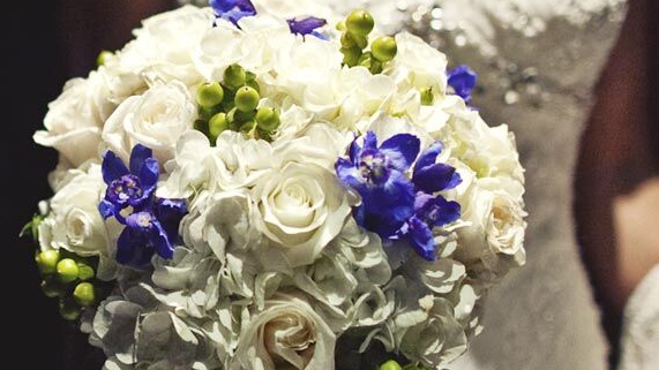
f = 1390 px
the white rosebud at (301, 210) further than 100 cm from cam
Format: JSON
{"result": false}

What's the camera depth reading for the bridal bouquet? I need it in cm. Format: JSON
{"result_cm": 70.7}

i need the depth for the blue flower cluster at (401, 189)
I need it in cm. Format: JSON
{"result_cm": 71.3}

